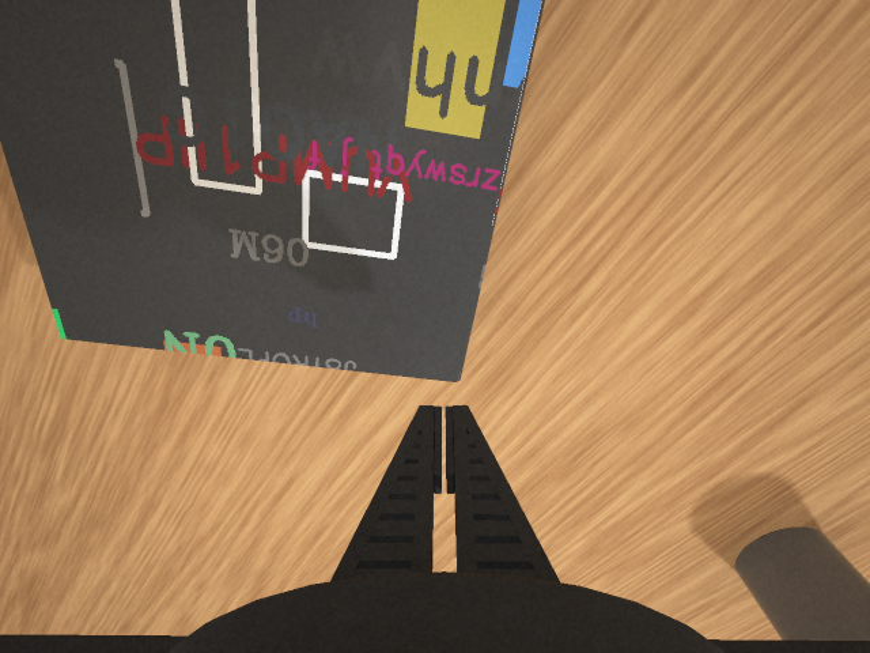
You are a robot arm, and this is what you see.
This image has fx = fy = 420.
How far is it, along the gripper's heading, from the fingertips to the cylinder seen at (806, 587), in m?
Approx. 0.027 m
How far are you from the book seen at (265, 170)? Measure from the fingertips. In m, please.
Approx. 0.078 m
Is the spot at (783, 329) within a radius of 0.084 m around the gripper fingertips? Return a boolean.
False
